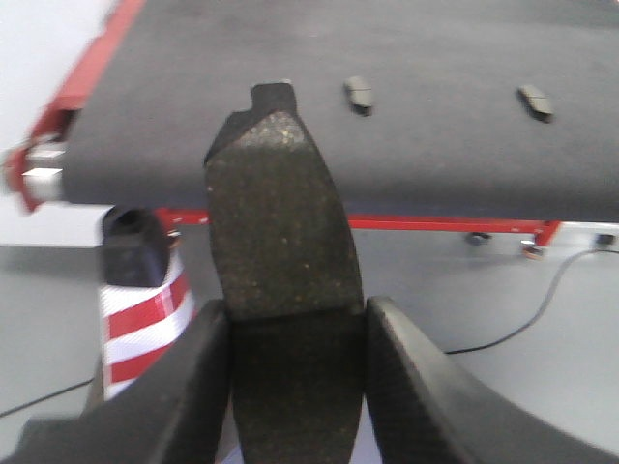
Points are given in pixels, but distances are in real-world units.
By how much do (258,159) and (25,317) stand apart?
5.049 ft

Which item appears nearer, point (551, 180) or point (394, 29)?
point (551, 180)

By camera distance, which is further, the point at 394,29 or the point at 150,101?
the point at 394,29

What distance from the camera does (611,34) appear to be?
3.549 ft

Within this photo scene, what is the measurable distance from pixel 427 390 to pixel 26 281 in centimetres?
166.5

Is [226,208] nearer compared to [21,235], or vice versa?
[226,208]

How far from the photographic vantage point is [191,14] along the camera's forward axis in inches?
38.53

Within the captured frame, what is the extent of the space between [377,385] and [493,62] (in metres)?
0.94

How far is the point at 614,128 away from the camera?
766 mm

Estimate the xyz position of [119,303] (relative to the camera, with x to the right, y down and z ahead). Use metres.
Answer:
(-0.318, 0.164, 0.852)

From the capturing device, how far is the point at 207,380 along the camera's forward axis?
9.1 cm

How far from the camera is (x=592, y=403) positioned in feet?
4.35

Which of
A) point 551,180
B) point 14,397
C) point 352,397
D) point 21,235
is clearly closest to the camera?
point 352,397

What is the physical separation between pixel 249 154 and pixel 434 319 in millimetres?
1504

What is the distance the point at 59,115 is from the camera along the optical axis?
718 millimetres

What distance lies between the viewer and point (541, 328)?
1510 mm

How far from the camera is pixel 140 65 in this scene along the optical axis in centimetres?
80.4

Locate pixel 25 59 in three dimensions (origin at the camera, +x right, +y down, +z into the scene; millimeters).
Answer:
(-599, -334, 1057)

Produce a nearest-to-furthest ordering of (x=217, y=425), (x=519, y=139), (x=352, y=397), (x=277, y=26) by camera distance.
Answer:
(x=217, y=425) < (x=352, y=397) < (x=519, y=139) < (x=277, y=26)

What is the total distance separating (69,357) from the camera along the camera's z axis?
51.72 inches

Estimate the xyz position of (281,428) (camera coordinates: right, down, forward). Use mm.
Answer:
(-4, 55, 121)

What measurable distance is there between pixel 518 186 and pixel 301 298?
0.60 meters

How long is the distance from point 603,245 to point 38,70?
1928 millimetres
